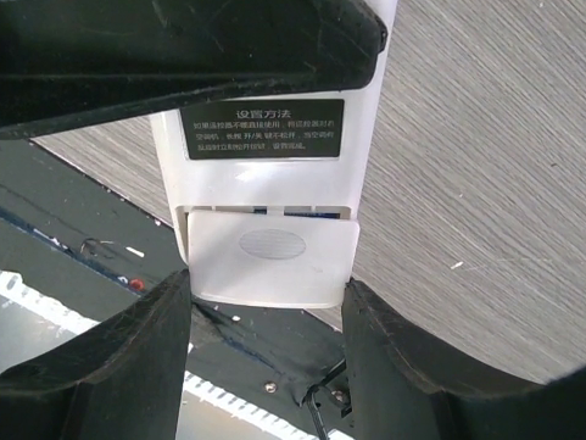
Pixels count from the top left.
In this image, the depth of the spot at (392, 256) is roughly 0.325 m.
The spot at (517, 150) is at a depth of 0.287 m.
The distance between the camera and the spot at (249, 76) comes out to 0.089 m.
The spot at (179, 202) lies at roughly 0.127 m from the camera.
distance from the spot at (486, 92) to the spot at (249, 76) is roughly 0.219 m
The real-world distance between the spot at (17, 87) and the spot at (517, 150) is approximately 0.273 m.
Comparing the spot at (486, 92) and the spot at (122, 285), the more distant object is the spot at (122, 285).
